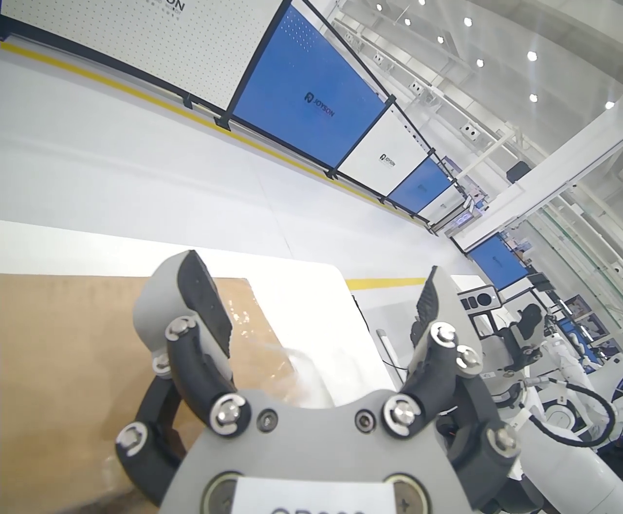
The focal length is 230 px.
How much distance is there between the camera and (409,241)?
3920 millimetres

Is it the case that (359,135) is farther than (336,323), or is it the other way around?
(359,135)

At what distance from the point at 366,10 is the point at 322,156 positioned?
792.3cm

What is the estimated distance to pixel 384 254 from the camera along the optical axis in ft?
9.229

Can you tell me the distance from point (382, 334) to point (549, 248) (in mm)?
8483

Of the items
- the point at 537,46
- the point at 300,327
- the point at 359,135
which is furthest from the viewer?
the point at 537,46

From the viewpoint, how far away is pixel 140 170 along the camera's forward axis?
1212mm

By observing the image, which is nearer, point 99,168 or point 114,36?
point 99,168

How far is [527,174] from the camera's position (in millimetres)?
6016

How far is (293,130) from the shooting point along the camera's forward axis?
2401mm

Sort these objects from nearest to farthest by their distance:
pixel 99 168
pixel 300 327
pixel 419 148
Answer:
pixel 300 327 < pixel 99 168 < pixel 419 148

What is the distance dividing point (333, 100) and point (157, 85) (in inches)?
60.57

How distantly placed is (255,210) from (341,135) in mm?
1662

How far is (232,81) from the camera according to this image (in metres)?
1.821

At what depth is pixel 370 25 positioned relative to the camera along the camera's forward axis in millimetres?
7067

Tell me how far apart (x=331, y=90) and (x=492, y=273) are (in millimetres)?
7138

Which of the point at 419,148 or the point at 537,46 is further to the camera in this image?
the point at 537,46

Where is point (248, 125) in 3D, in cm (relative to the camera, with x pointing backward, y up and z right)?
(-216.8, 125.2, -64.7)

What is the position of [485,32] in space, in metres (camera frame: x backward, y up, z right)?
(-6.249, 6.792, 5.066)

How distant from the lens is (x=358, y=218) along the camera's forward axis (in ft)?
9.737

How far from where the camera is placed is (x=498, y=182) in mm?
6761

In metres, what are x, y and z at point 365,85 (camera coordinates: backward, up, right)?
(-2.314, 1.749, 0.488)

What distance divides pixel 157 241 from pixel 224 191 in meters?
0.649
